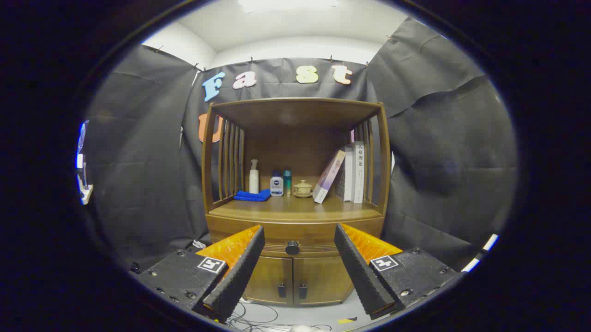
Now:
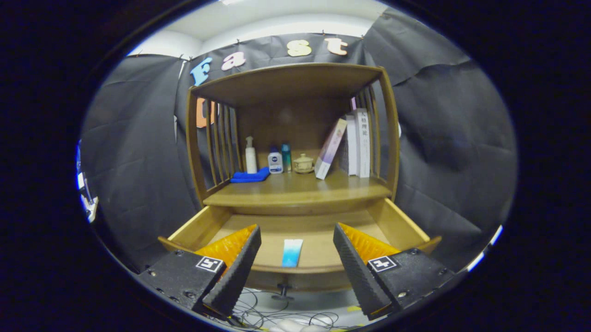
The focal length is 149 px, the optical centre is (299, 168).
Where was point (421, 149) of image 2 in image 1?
[412, 177]
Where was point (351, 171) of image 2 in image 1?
[346, 198]
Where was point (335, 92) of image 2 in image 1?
[336, 125]
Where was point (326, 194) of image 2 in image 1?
[322, 215]
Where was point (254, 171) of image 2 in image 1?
[256, 192]
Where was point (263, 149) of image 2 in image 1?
[266, 172]
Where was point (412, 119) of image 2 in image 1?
[405, 149]
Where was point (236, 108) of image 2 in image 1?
[245, 130]
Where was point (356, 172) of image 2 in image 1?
[350, 198]
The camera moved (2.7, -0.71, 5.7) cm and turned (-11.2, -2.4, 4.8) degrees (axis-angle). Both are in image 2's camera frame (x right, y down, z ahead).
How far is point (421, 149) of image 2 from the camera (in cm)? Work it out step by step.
Same point in image 1: (412, 177)
Lens distortion: too large to triangulate
Estimated depth ≈ 65.4 cm
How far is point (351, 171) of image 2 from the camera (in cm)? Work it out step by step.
Same point in image 1: (346, 198)
Lens distortion: too large to triangulate
Estimated depth ≈ 51.3 cm
